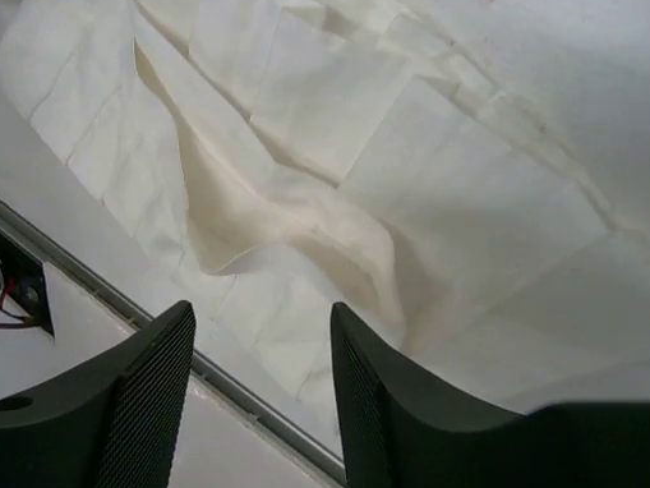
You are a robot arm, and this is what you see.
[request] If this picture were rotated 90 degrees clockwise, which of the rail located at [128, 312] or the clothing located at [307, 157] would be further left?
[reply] the rail
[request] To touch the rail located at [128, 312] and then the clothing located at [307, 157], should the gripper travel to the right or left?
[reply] right
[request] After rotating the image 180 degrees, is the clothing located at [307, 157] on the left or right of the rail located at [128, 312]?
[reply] left
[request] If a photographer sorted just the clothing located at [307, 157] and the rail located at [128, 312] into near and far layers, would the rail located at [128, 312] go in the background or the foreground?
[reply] the background
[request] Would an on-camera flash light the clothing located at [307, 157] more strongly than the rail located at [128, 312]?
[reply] yes
